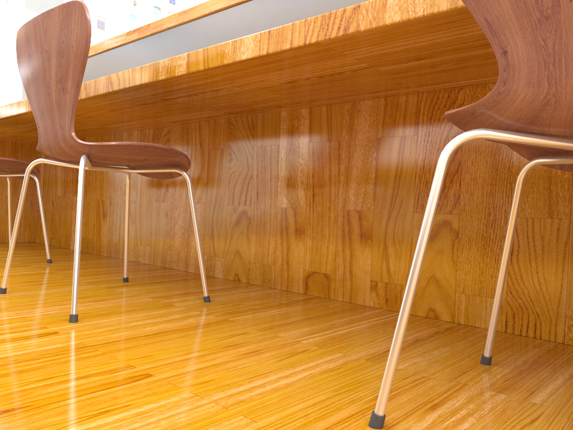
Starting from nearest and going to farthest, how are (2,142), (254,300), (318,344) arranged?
1. (318,344)
2. (254,300)
3. (2,142)

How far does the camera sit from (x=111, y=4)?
830 cm

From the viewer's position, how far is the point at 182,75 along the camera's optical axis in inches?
45.7

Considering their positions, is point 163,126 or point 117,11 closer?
point 163,126

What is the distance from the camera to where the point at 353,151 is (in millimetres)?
1376

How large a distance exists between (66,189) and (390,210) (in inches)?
73.9

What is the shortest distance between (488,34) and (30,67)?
3.60ft

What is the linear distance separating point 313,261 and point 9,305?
79 centimetres

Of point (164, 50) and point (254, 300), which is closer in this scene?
point (254, 300)

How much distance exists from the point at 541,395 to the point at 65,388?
0.67 m

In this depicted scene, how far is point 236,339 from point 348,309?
0.42 meters

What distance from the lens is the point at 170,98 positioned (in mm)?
1425

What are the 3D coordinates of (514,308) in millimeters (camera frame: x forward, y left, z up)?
(1089, -500, -204)

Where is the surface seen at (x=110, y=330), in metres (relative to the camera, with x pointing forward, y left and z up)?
(0.99, 0.35, -0.23)

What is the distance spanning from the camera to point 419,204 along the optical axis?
1243 millimetres

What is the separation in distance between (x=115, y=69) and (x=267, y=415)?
2.10 m

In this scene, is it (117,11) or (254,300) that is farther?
(117,11)

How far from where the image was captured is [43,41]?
115 cm

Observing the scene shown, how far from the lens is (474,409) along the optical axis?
2.18ft

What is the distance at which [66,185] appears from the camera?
2.54 meters

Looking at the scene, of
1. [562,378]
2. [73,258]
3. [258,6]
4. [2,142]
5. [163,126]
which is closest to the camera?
[562,378]

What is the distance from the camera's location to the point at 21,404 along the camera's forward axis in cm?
62

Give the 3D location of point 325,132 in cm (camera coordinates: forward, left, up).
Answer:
(144, -11, 24)
